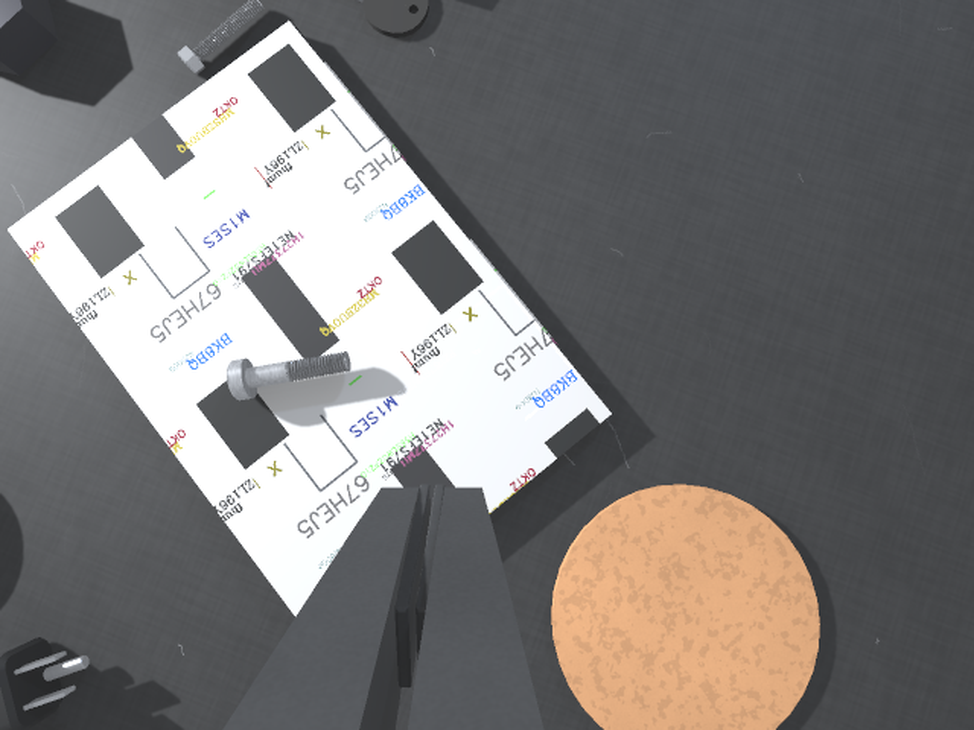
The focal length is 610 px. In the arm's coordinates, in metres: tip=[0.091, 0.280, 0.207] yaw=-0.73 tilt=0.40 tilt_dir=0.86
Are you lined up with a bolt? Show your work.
Bolt: pixel (280, 373)
Spot straight below the gripper: (461, 471)
Offset right in the image ≈ -0.066 m
Offset up in the image ≈ 0.036 m
Image right, in the arm's axes = (cos(yaw), sin(yaw)) = (cos(-0.73), sin(-0.73)) = (0.745, -0.667)
Image up, in the arm's axes = (-sin(yaw), cos(yaw)) = (0.667, 0.745)
Move = offset right × image right + offset up × image up = -0.066 × (0.745, -0.667) + 0.036 × (0.667, 0.745) = (-0.025, 0.071) m
Target = tip + move = (0.091, 0.280) + (-0.025, 0.071) = (0.066, 0.351) m
Distance to move = √((-0.025)² + 0.071²) = 0.075 m
Lined up (within 0.02 m)? 0.075 ≥ 0.02, so no
